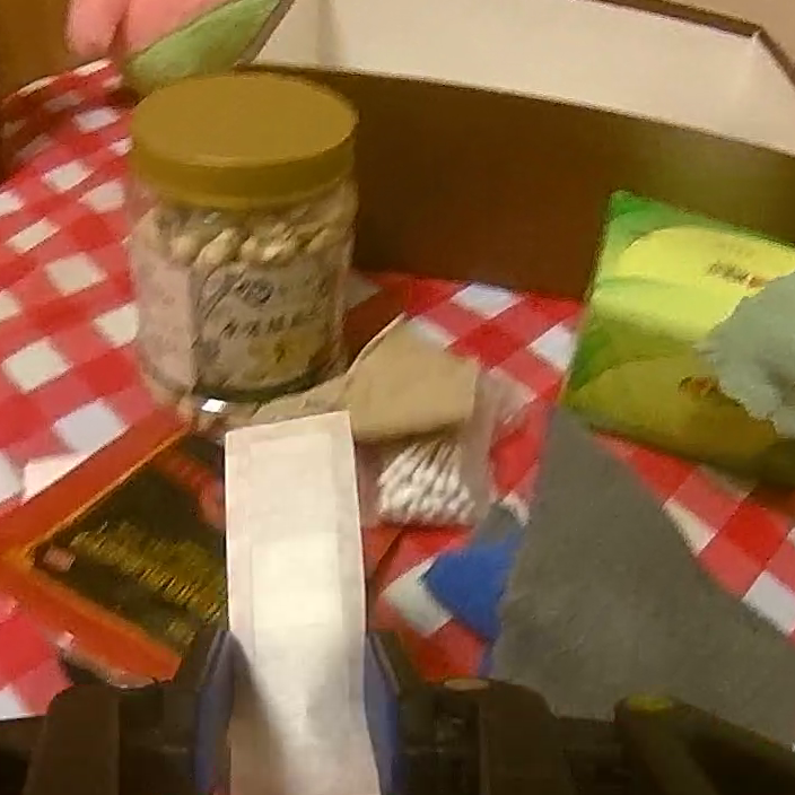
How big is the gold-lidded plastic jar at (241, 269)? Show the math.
Actual size: about 14.9 cm
Opposite edges: (240, 405), (244, 71)
Size in pixels = sqrt((244 - 240)^2 + (405 - 71)^2) = 334 px
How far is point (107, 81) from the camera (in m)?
0.64
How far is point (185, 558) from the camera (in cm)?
28.4
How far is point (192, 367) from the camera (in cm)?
36.4
